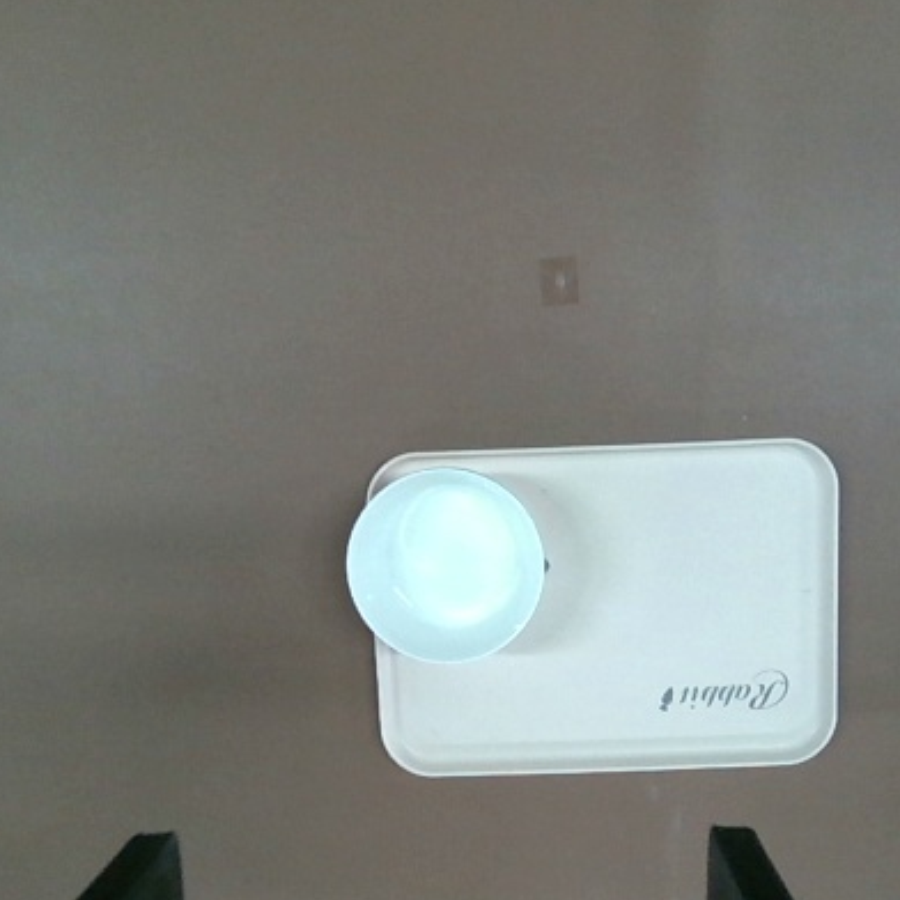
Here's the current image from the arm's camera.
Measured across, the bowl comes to 0.120 m.
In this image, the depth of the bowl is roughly 0.572 m.
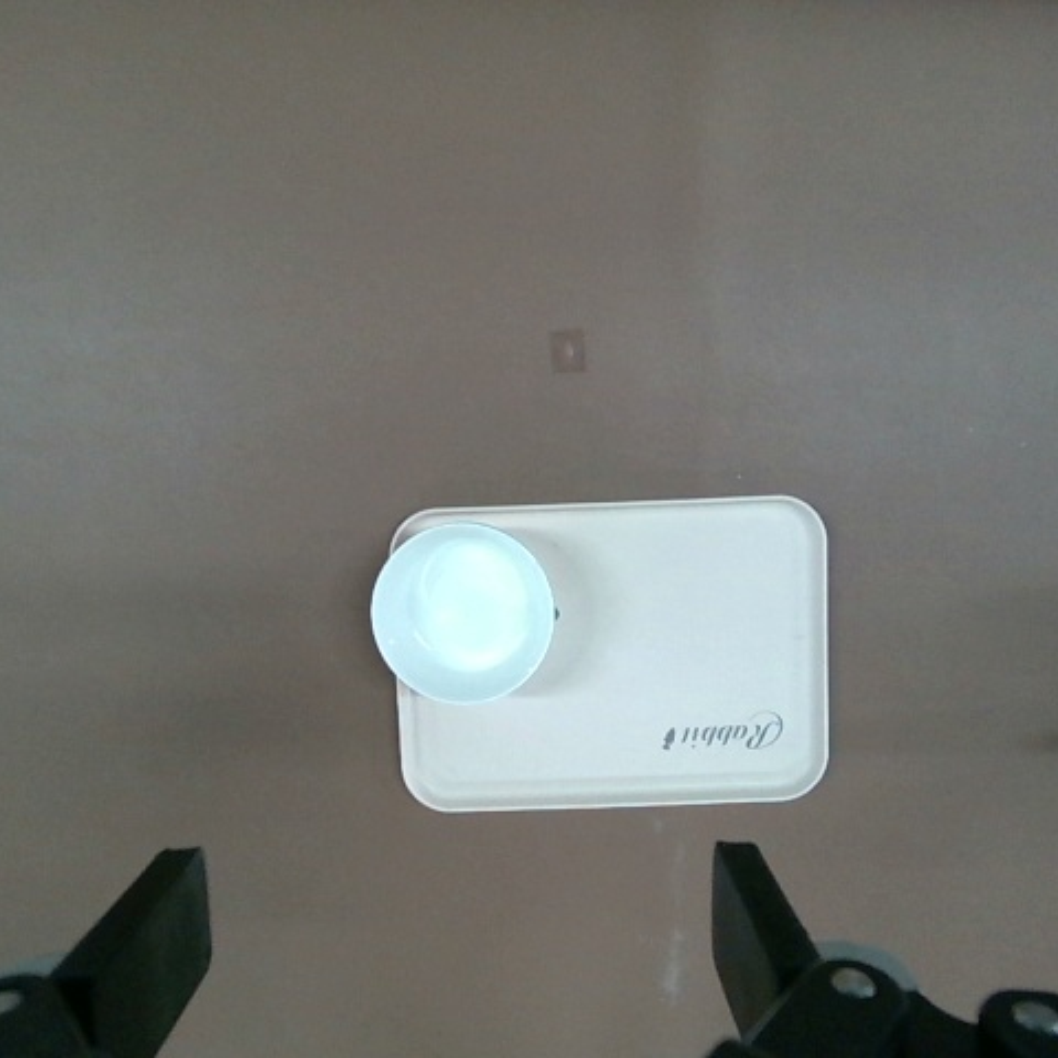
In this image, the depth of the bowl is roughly 0.592 m.
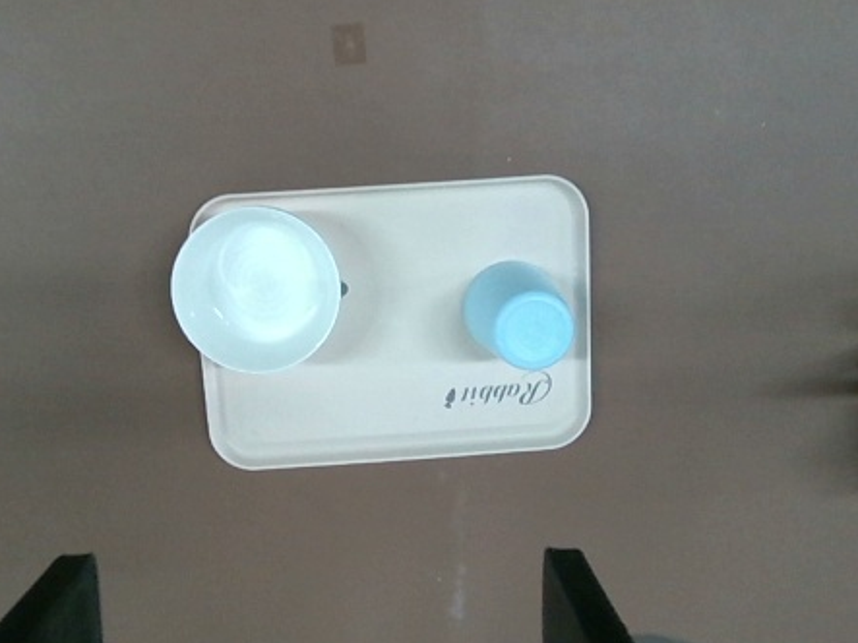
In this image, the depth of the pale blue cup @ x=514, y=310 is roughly 0.506 m.
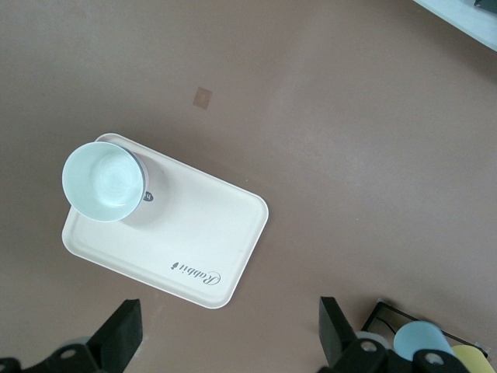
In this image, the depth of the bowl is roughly 0.476 m.
